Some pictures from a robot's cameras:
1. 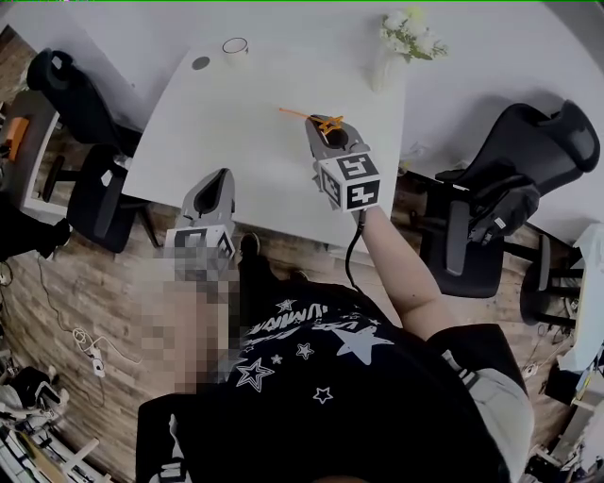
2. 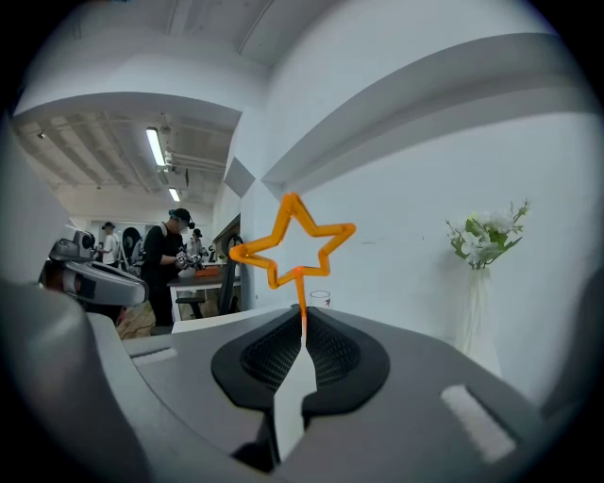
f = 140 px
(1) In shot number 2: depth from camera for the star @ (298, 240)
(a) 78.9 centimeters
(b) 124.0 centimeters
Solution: a
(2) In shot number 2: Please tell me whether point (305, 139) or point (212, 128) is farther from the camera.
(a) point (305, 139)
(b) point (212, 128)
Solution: b
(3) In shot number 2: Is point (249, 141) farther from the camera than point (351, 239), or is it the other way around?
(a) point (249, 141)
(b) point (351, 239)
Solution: a
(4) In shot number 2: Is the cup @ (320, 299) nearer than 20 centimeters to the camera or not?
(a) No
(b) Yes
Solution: a
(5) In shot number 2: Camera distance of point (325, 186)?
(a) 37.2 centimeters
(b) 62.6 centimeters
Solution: b
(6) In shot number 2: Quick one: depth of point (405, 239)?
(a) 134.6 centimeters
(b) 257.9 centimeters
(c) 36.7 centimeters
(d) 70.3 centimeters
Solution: c
